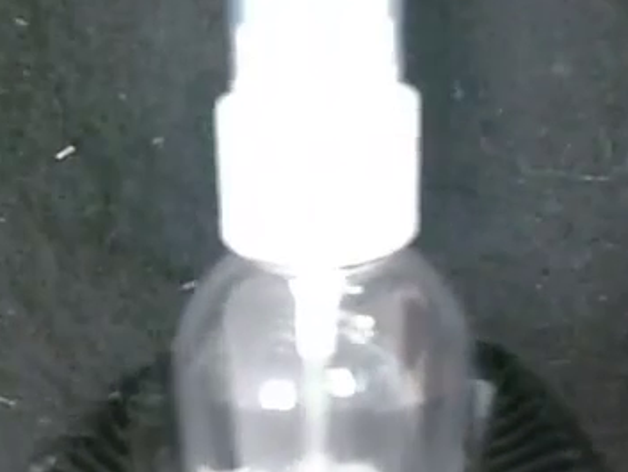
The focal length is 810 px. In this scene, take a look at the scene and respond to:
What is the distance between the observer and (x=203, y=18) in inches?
4.32

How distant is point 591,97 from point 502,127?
0.040 ft

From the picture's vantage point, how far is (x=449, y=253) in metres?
0.125

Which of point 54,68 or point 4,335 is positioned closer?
point 54,68

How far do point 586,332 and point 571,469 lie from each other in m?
0.035

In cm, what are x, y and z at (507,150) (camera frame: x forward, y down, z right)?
(11.6, -1.2, 2.7)

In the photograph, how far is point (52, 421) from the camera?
5.92 inches

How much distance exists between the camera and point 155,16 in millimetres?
110

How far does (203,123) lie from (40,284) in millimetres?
42

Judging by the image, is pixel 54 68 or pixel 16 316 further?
pixel 16 316

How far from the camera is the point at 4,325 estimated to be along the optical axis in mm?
139

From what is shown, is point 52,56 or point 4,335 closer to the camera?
point 52,56

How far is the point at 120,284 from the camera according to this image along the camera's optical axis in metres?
0.133

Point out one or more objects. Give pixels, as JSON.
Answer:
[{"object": "bottle", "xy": [317, 460]}]

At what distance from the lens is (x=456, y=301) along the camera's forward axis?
0.128m

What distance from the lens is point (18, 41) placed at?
11.3 centimetres

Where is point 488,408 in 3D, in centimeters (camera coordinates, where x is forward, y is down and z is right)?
(11.2, 2.4, 2.4)

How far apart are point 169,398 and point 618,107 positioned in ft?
0.246
